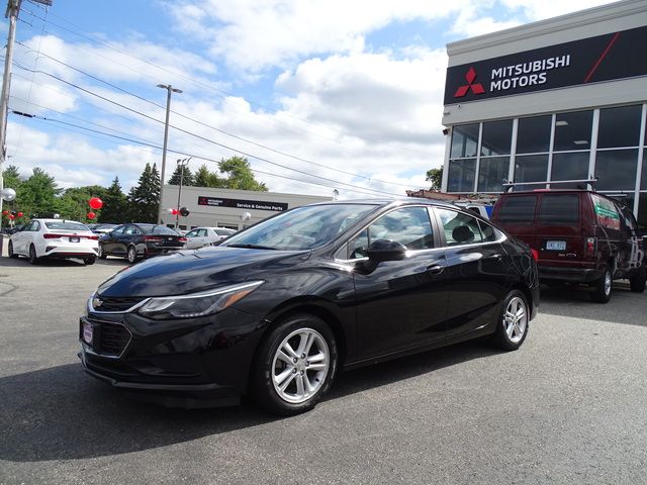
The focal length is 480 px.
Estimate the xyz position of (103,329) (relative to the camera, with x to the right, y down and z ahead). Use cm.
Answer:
(-141, 56, 309)

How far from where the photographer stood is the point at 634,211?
51.0 feet

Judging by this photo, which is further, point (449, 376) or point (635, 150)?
point (635, 150)

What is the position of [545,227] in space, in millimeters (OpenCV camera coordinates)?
(4025, -266, 8742)

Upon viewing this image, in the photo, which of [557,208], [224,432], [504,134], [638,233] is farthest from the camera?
[504,134]

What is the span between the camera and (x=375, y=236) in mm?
3939

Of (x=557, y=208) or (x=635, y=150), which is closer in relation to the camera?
(x=557, y=208)

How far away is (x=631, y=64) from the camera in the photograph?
15.9 m

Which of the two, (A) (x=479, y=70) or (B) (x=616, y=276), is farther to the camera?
(A) (x=479, y=70)

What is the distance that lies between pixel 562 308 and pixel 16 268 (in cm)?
1308

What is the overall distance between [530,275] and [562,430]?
2.55m

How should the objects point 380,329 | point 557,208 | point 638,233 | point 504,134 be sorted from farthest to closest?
point 504,134 > point 638,233 > point 557,208 > point 380,329

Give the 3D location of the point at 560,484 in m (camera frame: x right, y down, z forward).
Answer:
(1.26, 1.29, 2.56)

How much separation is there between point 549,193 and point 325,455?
758 cm

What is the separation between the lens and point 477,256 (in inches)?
188

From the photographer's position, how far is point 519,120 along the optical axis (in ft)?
60.1

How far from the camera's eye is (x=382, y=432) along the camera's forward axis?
3092 millimetres

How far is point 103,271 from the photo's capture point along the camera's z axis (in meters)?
13.0

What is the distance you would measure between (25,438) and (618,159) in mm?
18010

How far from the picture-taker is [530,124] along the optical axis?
1806 centimetres

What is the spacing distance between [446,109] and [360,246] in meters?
18.0

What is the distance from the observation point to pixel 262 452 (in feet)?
9.09

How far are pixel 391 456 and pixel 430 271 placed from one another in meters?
1.76
